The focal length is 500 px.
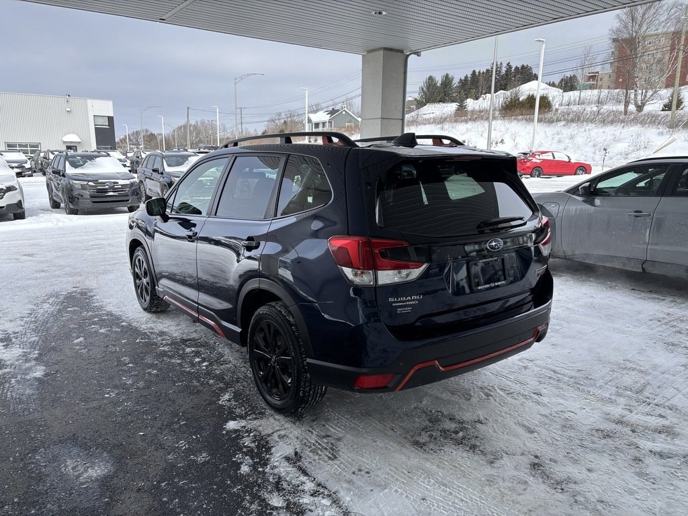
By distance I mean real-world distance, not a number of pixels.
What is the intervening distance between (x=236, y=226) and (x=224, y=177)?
0.64 metres

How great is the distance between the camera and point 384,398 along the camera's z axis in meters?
3.64

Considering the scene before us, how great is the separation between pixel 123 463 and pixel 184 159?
14587 mm

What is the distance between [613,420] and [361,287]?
203 cm

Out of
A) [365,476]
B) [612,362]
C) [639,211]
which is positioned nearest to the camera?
[365,476]

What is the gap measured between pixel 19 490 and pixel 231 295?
1648 mm

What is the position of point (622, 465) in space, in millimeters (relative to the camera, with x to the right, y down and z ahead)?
(1585, 1180, 2822)

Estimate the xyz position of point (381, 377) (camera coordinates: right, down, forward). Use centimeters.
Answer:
(21, 66, 274)

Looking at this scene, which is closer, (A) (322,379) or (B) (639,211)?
(A) (322,379)

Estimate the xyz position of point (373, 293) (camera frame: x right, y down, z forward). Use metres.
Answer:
(0.16, 0.19, 2.66)

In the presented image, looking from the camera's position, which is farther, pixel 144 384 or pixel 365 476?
pixel 144 384

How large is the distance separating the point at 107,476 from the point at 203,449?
1.72 feet

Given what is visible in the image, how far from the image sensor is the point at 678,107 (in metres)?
44.5

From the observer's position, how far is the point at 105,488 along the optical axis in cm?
264

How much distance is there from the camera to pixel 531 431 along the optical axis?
316 centimetres

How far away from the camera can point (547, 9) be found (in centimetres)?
879

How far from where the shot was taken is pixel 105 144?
68.0 m

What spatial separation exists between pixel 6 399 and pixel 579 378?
4.30m

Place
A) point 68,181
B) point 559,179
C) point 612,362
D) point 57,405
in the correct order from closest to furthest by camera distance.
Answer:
1. point 57,405
2. point 612,362
3. point 68,181
4. point 559,179

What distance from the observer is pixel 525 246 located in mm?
3279

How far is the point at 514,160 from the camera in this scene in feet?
11.4

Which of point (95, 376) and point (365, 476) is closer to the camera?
point (365, 476)

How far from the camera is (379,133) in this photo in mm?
11617
